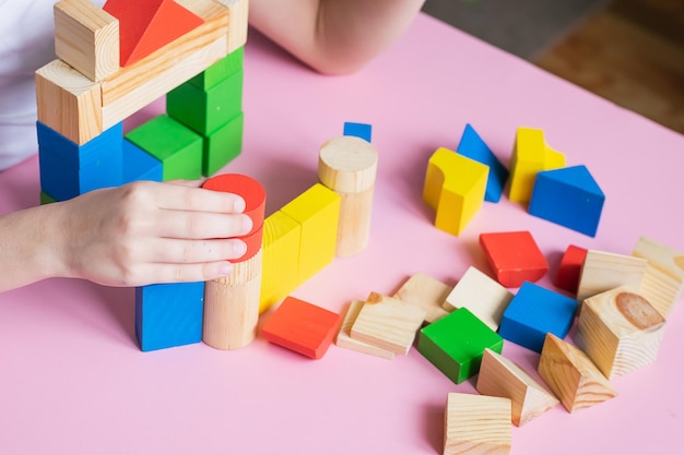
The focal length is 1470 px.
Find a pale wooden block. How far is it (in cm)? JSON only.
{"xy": [620, 331], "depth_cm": 69.1}
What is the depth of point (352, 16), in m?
0.833
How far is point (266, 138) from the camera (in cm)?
80.4
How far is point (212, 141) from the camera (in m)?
0.761
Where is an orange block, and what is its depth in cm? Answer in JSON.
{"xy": [302, 327], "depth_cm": 68.9}
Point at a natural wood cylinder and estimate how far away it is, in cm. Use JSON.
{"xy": [351, 187], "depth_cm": 72.6}
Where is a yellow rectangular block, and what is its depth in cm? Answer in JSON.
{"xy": [279, 259], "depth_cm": 69.8}
